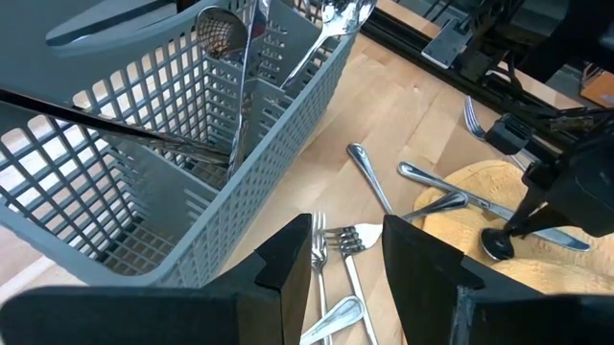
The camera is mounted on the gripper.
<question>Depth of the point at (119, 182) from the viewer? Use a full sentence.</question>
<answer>The point at (119, 182) is at a depth of 231 millimetres.</answer>
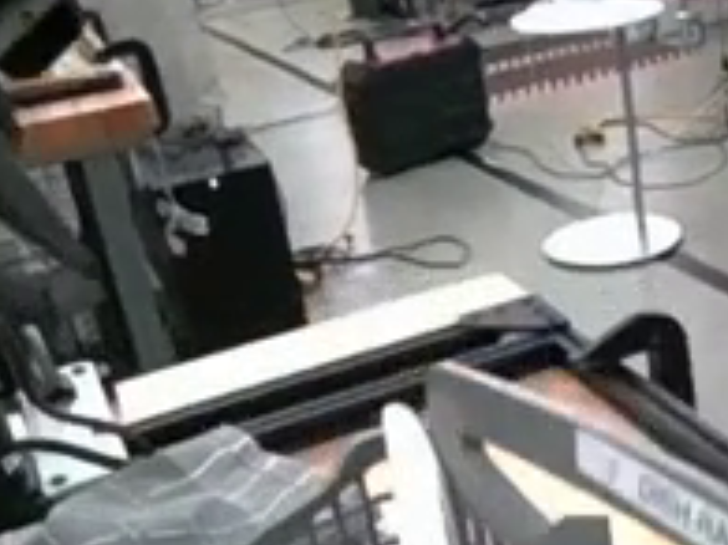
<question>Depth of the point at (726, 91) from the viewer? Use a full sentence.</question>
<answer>The point at (726, 91) is at a depth of 4212 millimetres.</answer>
